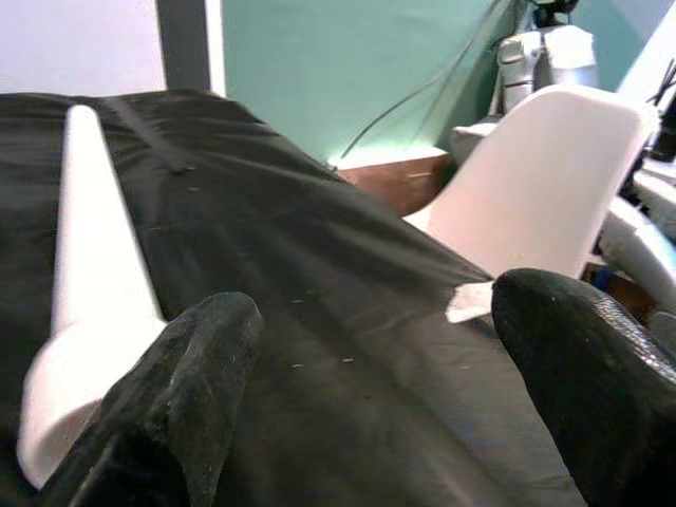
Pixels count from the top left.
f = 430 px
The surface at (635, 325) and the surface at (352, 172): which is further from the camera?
The surface at (352, 172).
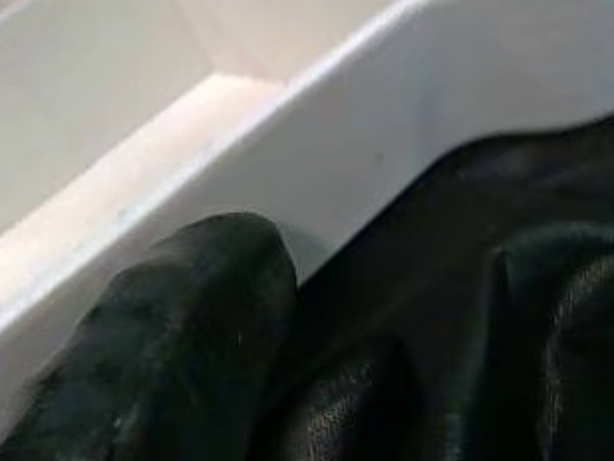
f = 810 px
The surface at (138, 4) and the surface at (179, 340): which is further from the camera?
The surface at (138, 4).
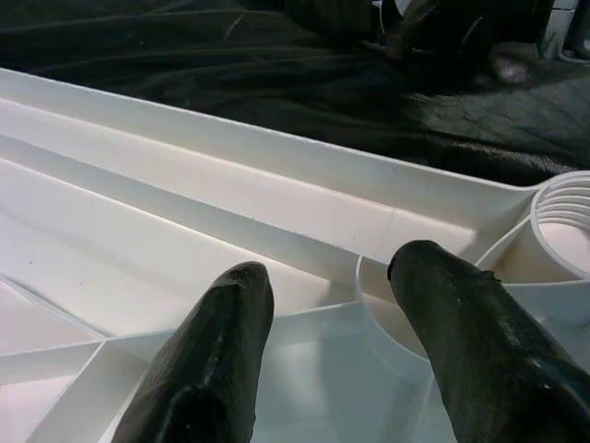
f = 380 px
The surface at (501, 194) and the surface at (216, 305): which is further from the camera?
The surface at (501, 194).
